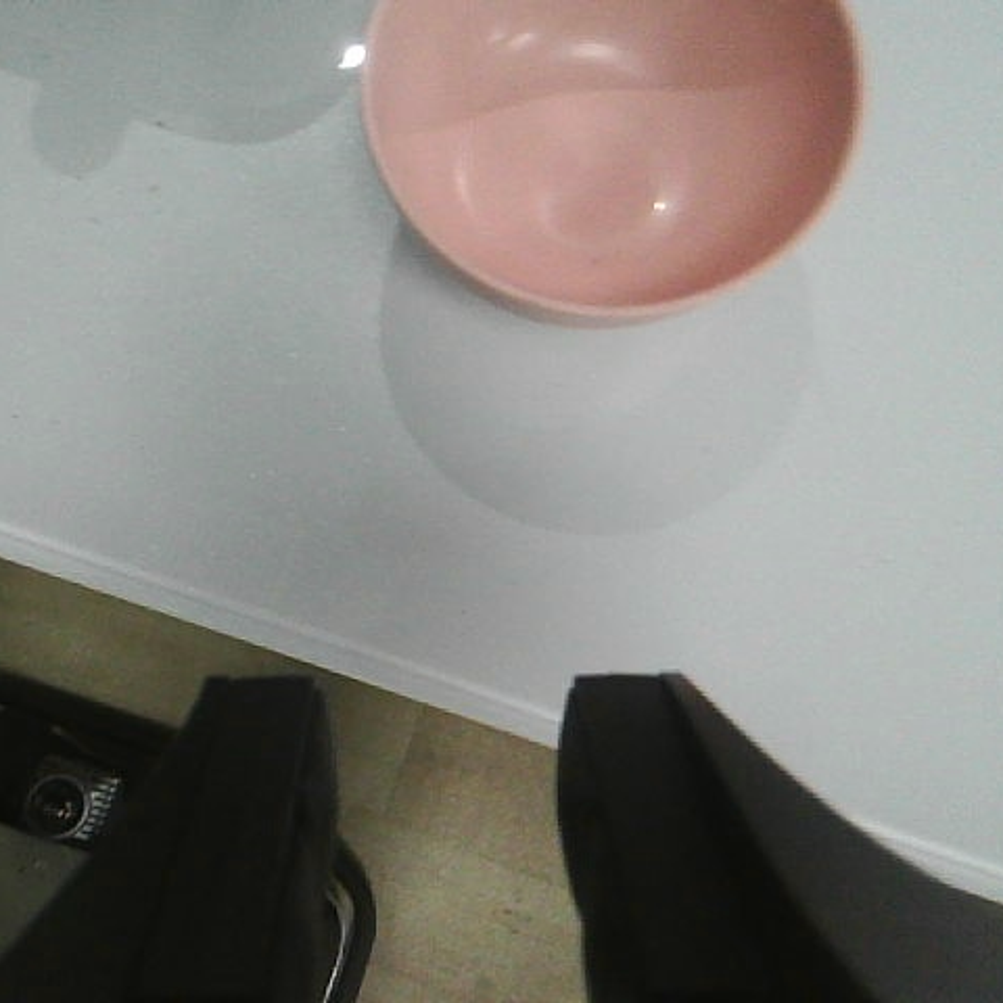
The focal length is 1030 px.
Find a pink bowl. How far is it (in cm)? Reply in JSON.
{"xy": [607, 157], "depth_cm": 32.6}
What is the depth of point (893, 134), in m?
0.342
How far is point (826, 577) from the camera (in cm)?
31.2
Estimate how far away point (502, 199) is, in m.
0.323
